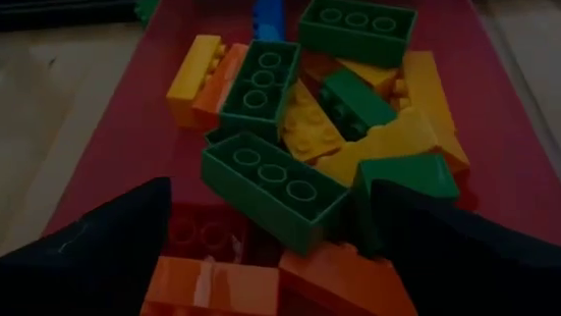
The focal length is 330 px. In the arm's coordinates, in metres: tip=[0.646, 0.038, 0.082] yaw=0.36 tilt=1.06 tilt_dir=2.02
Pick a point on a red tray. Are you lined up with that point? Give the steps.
Red tray: at (141, 149)
Spot straight below the gripper: (280, 226)
Gap right in the image ≈ -0.074 m
Gap up in the image ≈ 0.056 m
Image right, in the arm's axes = (cos(yaw), sin(yaw)) = (cos(0.36), sin(0.36)) = (0.936, 0.352)
Image up, in the arm's axes = (-sin(yaw), cos(yaw)) = (-0.352, 0.936)
Move = gap right · image right + gap up · image up = -0.074 · (0.936, 0.352) + 0.056 · (-0.352, 0.936) = (-0.089, 0.026) m
Target = tip + move = (0.646, 0.038) + (-0.089, 0.026) = (0.557, 0.064) m
Length of the move = √((-0.089)² + 0.026²) = 0.093 m
Lined up (within 0.02 m)? 0.093 ≥ 0.02, so no
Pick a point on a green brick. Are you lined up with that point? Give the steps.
Green brick: at (357, 31)
Spot straight below the gripper: (280, 226)
Gap right in the image ≈ 0.054 m
Gap up in the image ≈ 0.116 m
Image right, in the arm's axes = (cos(yaw), sin(yaw)) = (cos(0.36), sin(0.36)) = (0.936, 0.352)
Image up, in the arm's axes = (-sin(yaw), cos(yaw)) = (-0.352, 0.936)
Move = gap right · image right + gap up · image up = 0.054 · (0.936, 0.352) + 0.116 · (-0.352, 0.936) = (0.010, 0.128) m
Target = tip + move = (0.646, 0.038) + (0.010, 0.128) = (0.656, 0.166) m
Length of the move = √(0.010² + 0.128²) = 0.128 m
Lined up (within 0.02 m)? 0.128 ≥ 0.02, so no
